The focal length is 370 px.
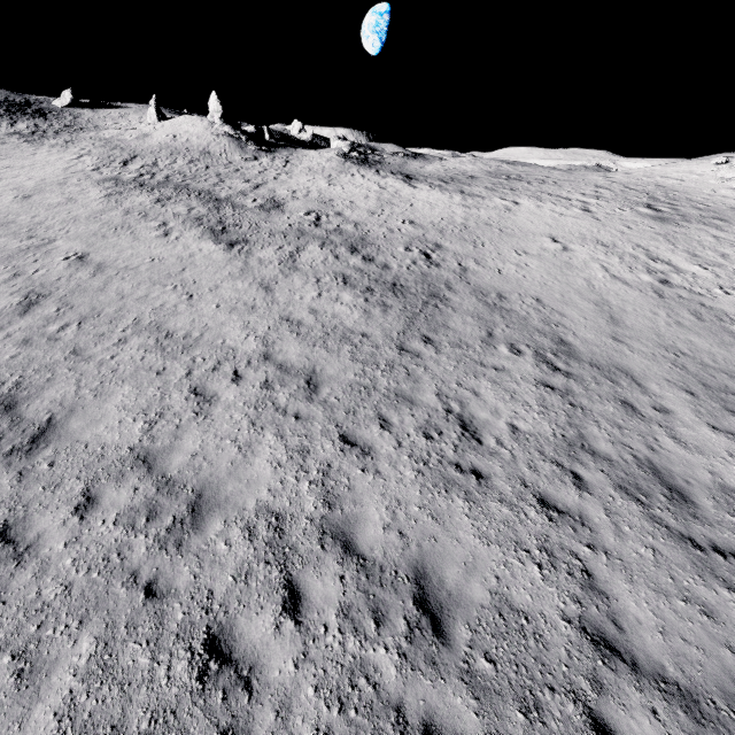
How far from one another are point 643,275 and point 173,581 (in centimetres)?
2130

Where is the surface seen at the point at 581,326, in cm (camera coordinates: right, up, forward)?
(764, 145, 1311)

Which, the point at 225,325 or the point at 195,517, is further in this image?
the point at 225,325

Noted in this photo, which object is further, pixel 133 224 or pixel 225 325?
pixel 133 224

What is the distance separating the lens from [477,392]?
9.71 meters

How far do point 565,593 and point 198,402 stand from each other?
26.8 feet

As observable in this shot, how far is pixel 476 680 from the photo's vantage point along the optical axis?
4.59m

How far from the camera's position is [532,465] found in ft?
25.3

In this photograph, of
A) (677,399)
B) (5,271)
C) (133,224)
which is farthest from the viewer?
(133,224)

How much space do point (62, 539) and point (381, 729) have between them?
5.48 metres

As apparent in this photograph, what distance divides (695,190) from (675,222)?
9158 mm

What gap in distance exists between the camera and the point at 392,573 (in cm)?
567

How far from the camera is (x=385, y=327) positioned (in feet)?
39.8

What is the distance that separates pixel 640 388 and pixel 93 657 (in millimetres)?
12798

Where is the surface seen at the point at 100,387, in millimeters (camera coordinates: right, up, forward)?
(-6579, -495, 9055)

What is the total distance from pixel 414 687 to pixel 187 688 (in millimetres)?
2711

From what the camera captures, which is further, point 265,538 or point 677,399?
point 677,399

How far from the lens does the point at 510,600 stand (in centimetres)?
544

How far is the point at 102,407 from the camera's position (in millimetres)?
8492

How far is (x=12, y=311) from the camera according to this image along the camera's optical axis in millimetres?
11914

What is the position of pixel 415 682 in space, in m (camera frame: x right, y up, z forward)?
(0.59, -3.88, 4.53)

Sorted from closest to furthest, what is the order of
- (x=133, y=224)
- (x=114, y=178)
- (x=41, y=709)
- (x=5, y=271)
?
(x=41, y=709) → (x=5, y=271) → (x=133, y=224) → (x=114, y=178)

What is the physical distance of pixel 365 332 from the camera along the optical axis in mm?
11836
